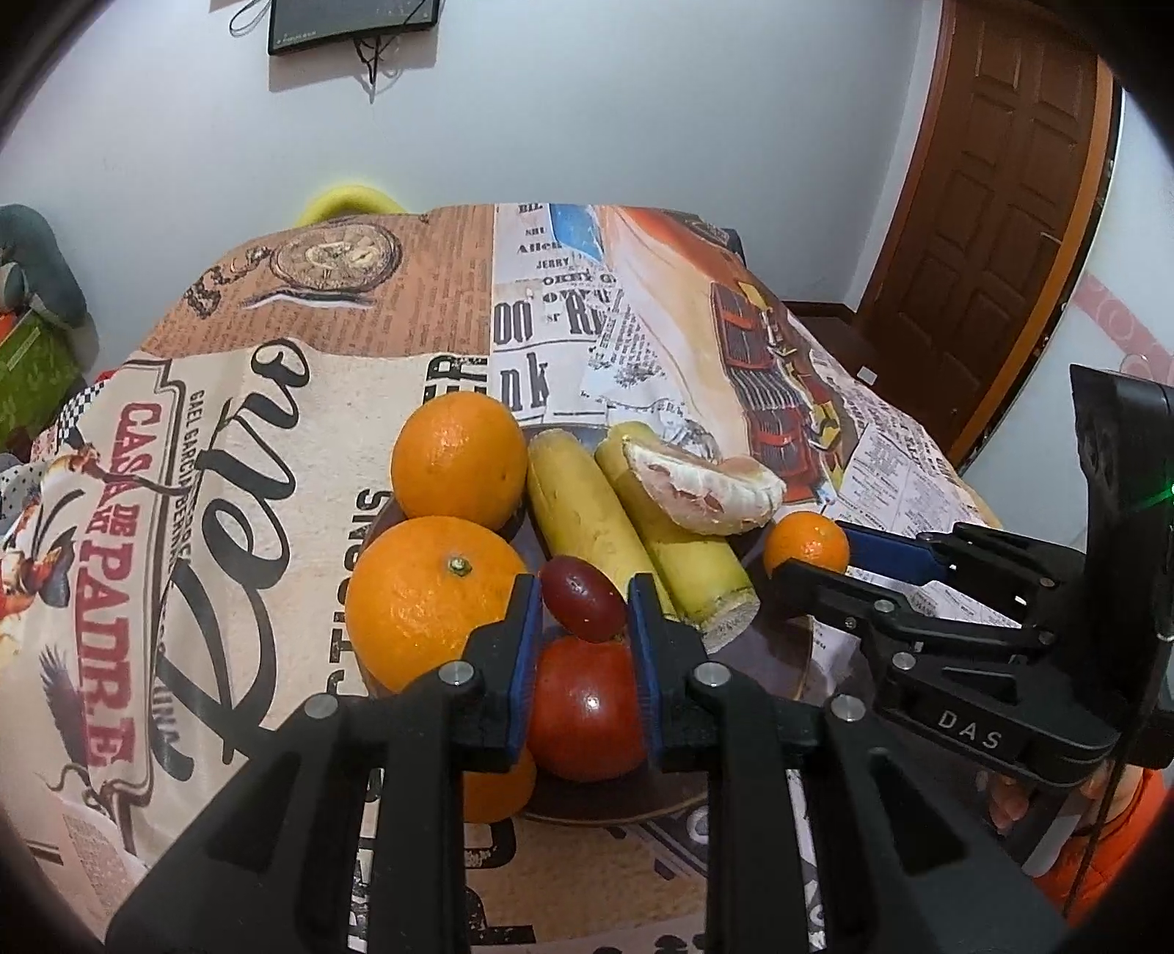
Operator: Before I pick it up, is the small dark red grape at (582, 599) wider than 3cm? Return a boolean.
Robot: false
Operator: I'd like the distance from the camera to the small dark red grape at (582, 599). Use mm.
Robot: 122mm
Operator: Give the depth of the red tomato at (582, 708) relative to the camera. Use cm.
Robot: 11.6cm
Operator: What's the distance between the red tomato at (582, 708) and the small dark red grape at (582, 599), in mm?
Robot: 33mm
